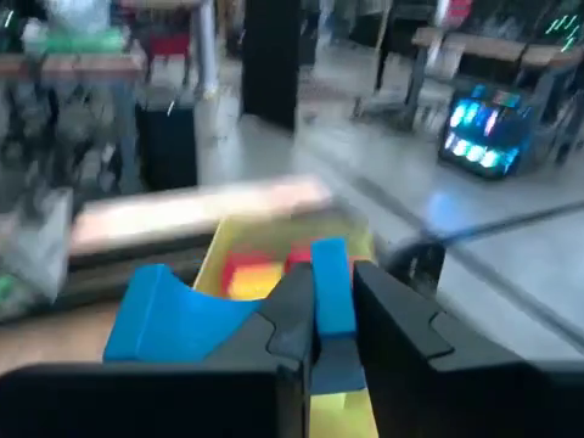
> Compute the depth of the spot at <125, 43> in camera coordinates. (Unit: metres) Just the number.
1.68
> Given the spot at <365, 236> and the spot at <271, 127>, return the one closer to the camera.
spot at <365, 236>
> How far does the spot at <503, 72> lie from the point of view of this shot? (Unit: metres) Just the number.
2.78
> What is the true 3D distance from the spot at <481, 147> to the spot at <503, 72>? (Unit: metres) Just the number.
0.55
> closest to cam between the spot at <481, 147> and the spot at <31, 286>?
spot at <31, 286>
